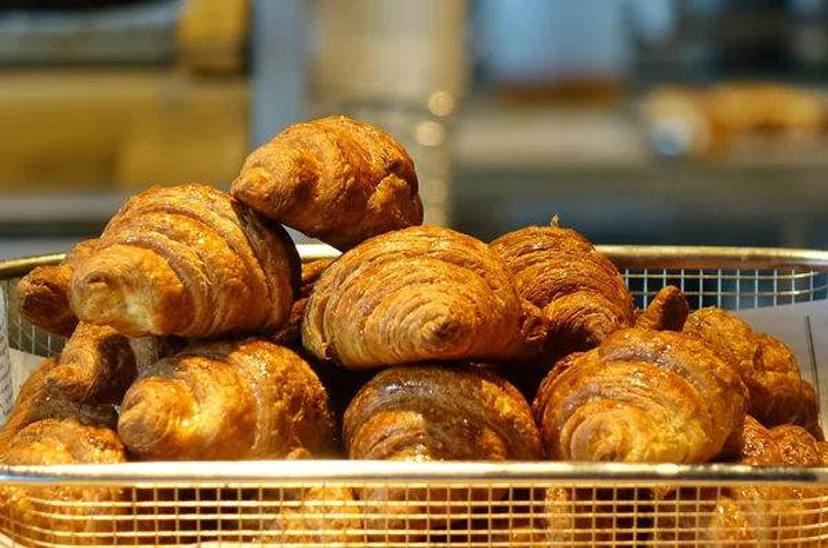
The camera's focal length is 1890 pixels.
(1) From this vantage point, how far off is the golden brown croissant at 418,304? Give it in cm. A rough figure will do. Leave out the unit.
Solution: 89
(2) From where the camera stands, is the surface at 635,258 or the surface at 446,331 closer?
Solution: surface at 446,331
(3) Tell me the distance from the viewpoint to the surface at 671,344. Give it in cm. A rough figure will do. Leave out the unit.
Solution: 91
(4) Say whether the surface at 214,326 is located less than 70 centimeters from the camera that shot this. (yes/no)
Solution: no
